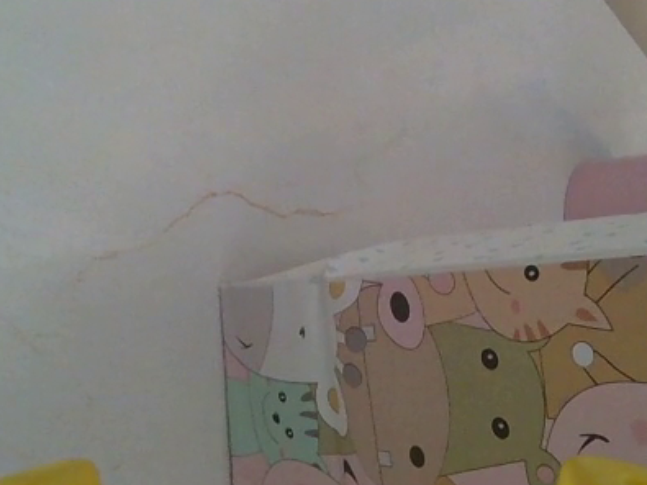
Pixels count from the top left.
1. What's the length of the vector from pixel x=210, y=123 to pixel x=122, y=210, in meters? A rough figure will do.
0.05 m
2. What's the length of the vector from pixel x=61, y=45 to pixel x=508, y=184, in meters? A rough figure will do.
0.29 m
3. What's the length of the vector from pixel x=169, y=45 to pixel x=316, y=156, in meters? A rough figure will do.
0.08 m
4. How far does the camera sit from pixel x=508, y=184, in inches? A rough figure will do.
16 in
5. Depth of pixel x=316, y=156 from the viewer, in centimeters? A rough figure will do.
29 cm
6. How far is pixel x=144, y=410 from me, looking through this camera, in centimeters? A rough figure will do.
22 cm
